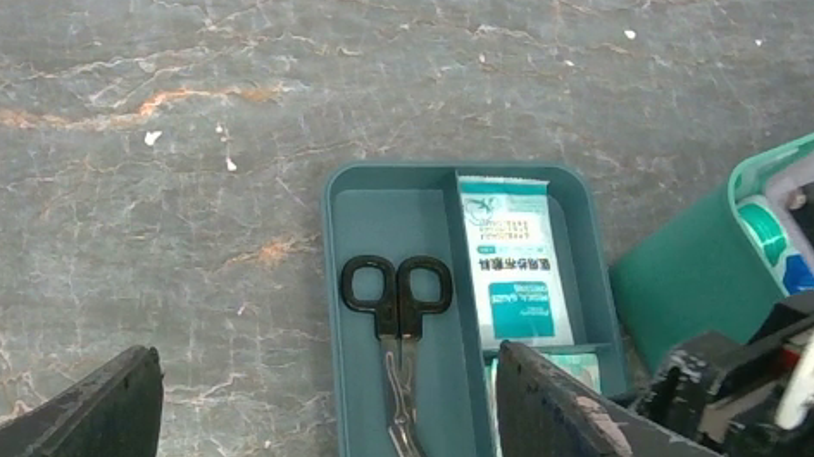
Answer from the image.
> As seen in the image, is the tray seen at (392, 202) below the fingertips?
No.
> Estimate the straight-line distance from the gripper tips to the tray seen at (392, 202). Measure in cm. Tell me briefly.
I estimate 29.2 centimetres.
